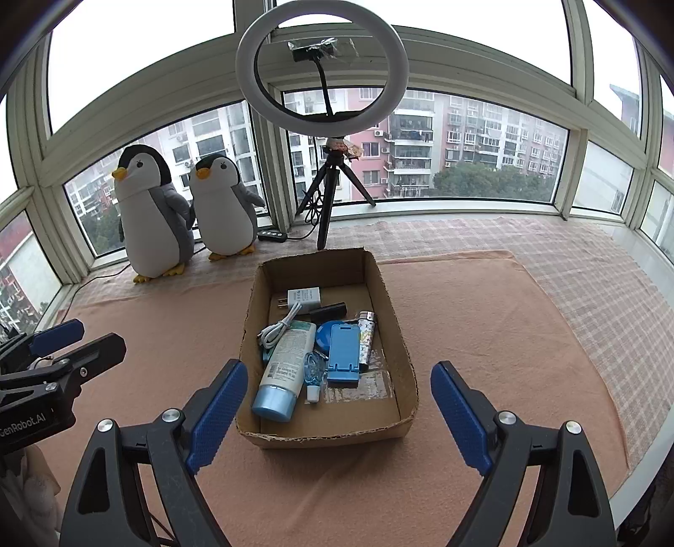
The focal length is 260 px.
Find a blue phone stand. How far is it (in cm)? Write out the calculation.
Position in the image: (343, 354)
Edge pixels: (329, 354), (359, 354)
Apparent size = 359 - 329 = 30 px
True size ≈ 3.9 cm
Distance = focal length × true size / apparent size = 260 × 3.9 / 30 = 33.8 cm
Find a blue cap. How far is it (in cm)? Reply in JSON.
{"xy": [274, 403], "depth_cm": 26.3}
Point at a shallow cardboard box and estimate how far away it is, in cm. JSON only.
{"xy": [389, 313], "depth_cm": 32.5}
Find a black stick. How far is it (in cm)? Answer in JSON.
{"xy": [331, 312], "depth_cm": 38.5}
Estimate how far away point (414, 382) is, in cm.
24.1
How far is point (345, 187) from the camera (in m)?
0.641
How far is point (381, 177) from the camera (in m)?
0.594
